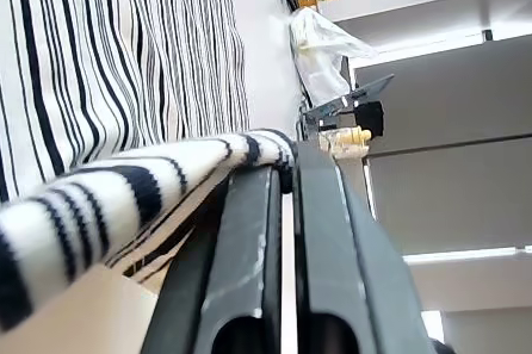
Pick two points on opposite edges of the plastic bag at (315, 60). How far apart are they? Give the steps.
Physical span ≈ 16.3 cm
Edges: (303, 80), (338, 27)
Apparent span = √((338 − 303)² + (80 − 27)²) = 64 px
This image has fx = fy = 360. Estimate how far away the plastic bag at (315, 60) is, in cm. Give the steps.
Distance = focal length × physical span / apparent span = 360 × 16.3 / 64 = 91.7 cm
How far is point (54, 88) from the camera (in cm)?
14.9
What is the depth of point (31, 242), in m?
0.06
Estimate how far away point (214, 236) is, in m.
0.07
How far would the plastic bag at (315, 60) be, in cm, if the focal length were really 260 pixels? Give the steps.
Distance = focal length × physical span / apparent span = 260 × 16.3 / 64 = 66.2 cm
